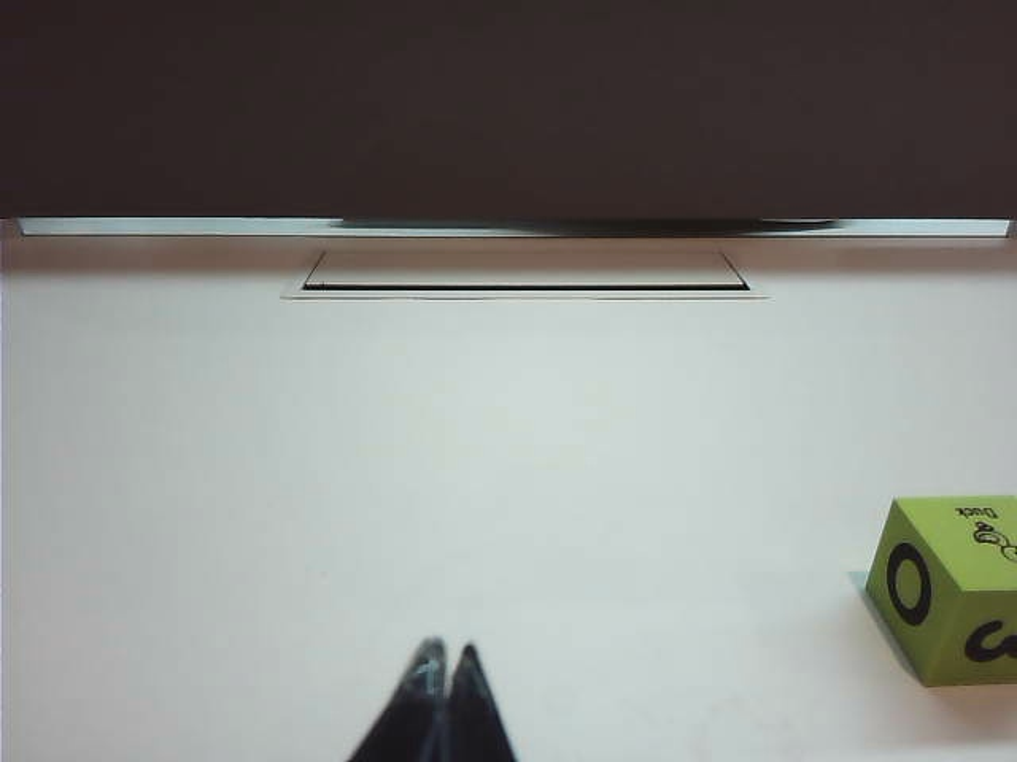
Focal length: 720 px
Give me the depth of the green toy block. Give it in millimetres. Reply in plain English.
Roughly 260 millimeters.
